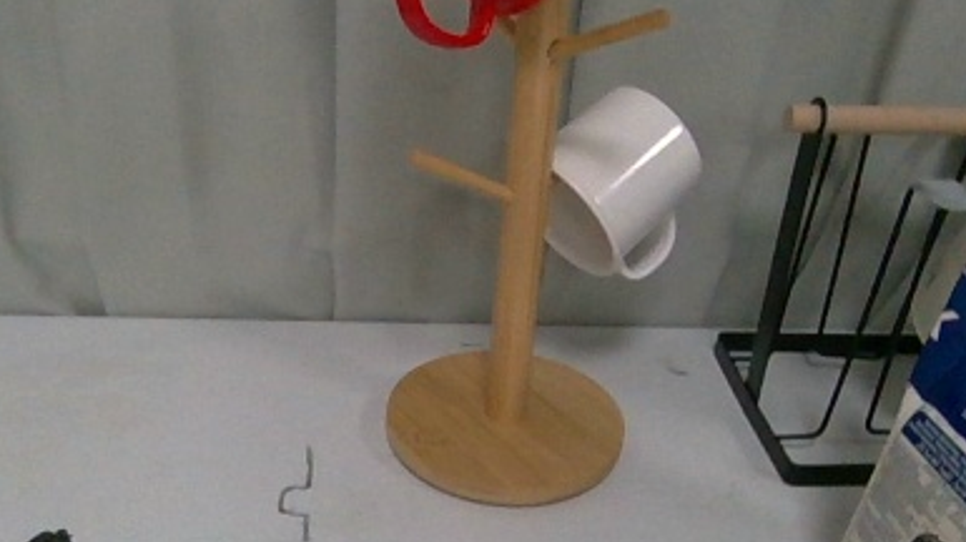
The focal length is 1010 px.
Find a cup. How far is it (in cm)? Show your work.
Pixel: (626, 164)
Edge pixels: (586, 268), (651, 97)
Apparent size = sqrt((651 - 586)**2 + (268 - 97)**2) = 183 px
Physical size ~ 8.9 cm
Depth = focal length * physical size / apparent size = 1010 * 8.9 / 183 = 49.1 cm
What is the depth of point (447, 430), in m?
0.53
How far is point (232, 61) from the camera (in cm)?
52.9
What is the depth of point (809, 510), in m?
0.50
